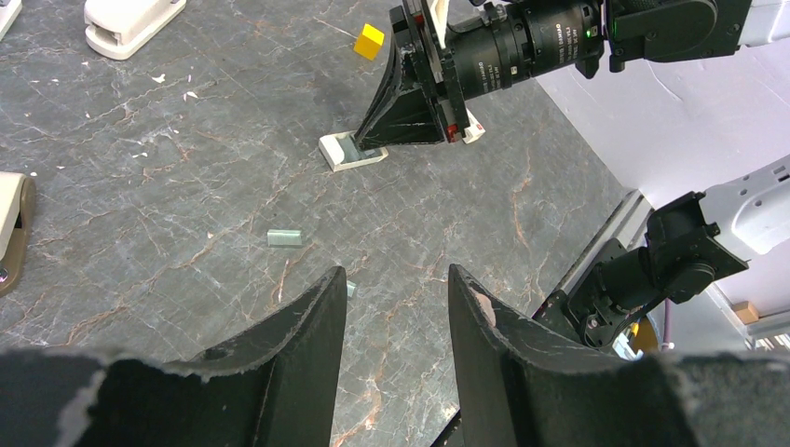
<question>By how much should the gripper move forward to bring its tips level with the smaller beige stapler at (x=18, y=186) (inches)?</question>
<answer>2.6 inches from the fingertips.</answer>
<question>If the gripper moves 30 inches in the direction it points, is it still short of the yellow cube, or not? (yes/no)</question>
<answer>no</answer>
<question>Is my end effector aligned on the yellow cube inside 1.7 inches? (yes/no)</question>
<answer>no</answer>
